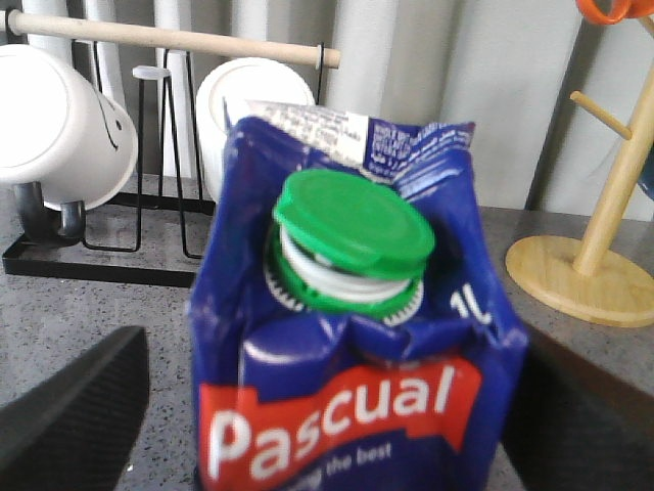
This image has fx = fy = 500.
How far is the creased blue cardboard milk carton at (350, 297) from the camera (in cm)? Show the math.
True span ≈ 4.8 cm
Endpoints: (191, 297), (506, 297)
Span in the image = 506 - 191 = 315 px
Depth = focal length × true span / span in the image = 500 × 4.8 / 315 = 7.6 cm
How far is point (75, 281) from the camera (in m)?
0.378
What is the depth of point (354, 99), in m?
0.523
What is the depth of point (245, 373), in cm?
6.9
